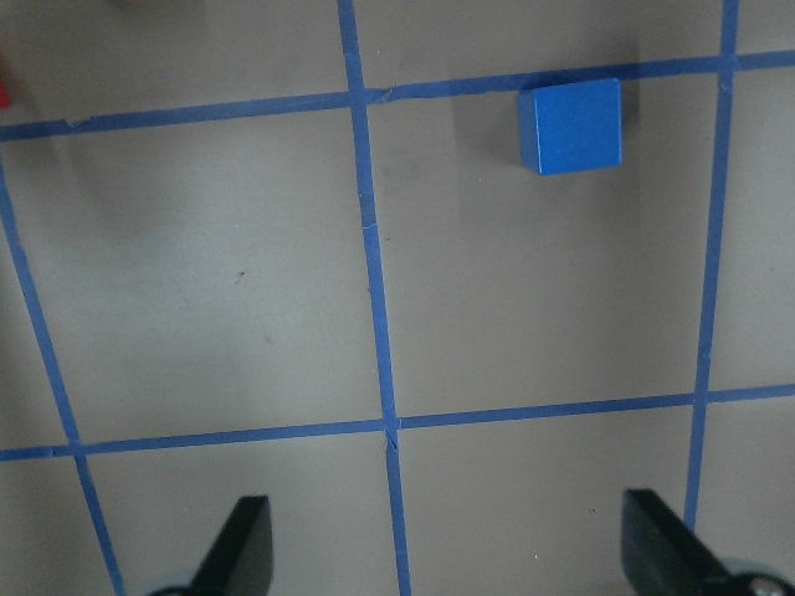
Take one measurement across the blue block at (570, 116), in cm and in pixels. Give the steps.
Physical size ≈ 4.8 cm
Edges: (566, 85), (577, 170)
Size in the image = √((577 − 566)² + (170 − 85)²) = 86 px
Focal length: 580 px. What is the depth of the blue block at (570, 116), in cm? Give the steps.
Distance = focal length × physical size ÷ size in the image = 580 × 4.8 ÷ 86 = 32.4 cm
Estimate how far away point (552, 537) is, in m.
0.483
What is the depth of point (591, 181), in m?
0.391
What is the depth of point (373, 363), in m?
0.432
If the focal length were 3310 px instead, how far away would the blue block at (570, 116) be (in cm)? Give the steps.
Distance = focal length × physical size ÷ size in the image = 3310 × 4.8 ÷ 86 = 184.7 cm
